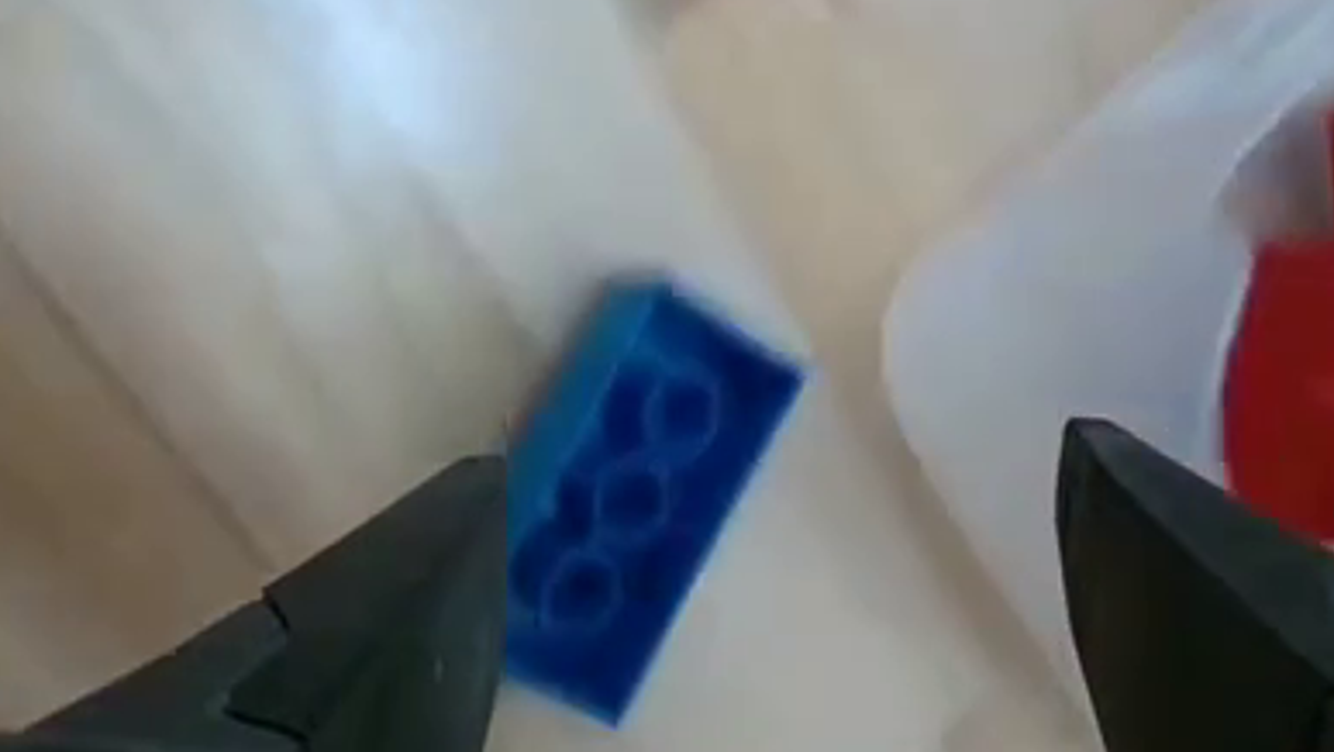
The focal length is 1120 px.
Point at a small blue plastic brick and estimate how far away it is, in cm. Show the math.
Position in the image: (667, 401)
Edge pixels: (517, 678), (713, 314)
Apparent size = √((713 − 517)² + (678 − 314)²) = 413 px
True size ≈ 6.6 cm
Distance = focal length × true size / apparent size = 1120 × 6.6 / 413 = 17.9 cm
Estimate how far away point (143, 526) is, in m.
0.168
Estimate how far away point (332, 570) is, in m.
0.078
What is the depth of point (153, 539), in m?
0.169
